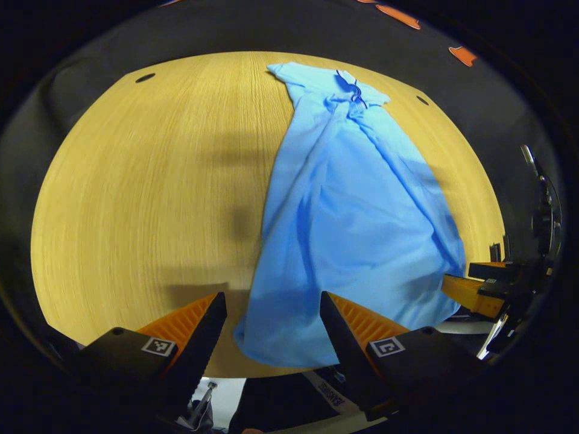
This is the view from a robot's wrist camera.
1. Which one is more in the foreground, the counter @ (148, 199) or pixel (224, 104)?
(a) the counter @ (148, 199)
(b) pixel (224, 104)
(a) the counter @ (148, 199)
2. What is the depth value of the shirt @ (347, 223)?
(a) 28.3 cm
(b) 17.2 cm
(b) 17.2 cm
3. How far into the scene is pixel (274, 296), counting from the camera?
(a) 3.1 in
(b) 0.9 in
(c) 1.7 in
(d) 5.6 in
(d) 5.6 in
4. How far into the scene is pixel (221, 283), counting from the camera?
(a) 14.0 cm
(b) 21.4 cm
(a) 14.0 cm
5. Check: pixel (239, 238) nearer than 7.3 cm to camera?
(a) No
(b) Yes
(a) No
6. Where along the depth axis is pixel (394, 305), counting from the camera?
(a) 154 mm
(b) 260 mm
(a) 154 mm
